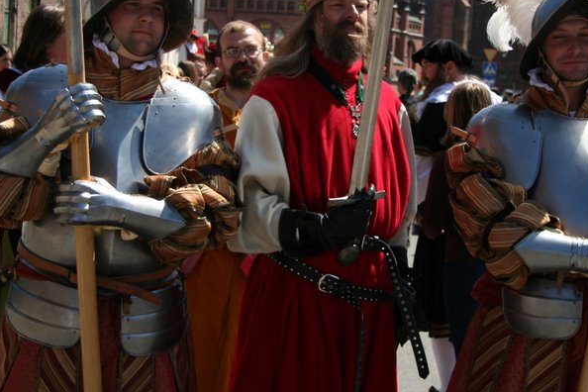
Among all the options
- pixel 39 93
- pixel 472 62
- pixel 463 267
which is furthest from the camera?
pixel 472 62

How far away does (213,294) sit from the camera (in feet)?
16.4

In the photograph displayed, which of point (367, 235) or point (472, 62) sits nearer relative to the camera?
point (367, 235)

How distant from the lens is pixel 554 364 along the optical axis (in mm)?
3519

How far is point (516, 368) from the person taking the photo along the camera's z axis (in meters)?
3.57

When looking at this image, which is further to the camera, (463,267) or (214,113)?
(463,267)

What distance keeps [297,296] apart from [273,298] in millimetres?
94

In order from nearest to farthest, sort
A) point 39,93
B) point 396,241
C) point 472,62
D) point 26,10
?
point 39,93 → point 396,241 → point 472,62 → point 26,10

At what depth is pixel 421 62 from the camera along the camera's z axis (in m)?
6.90

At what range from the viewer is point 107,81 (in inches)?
136

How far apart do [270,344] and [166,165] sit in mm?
824

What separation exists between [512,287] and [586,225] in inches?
12.5

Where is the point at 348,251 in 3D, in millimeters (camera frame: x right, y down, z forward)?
(186, 188, 3609)

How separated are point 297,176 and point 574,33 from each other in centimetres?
108

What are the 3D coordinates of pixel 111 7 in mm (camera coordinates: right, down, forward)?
(-584, -604, 3425)

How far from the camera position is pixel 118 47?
3.46 metres

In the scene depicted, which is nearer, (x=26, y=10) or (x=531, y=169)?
(x=531, y=169)

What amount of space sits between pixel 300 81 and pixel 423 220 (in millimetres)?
1660

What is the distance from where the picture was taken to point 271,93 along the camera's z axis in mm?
3868

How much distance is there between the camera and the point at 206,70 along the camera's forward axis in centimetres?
788

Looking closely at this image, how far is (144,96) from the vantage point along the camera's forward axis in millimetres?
3455

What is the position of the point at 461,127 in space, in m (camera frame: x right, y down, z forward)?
(0.85, -0.35, 5.38)

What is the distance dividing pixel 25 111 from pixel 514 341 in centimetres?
177
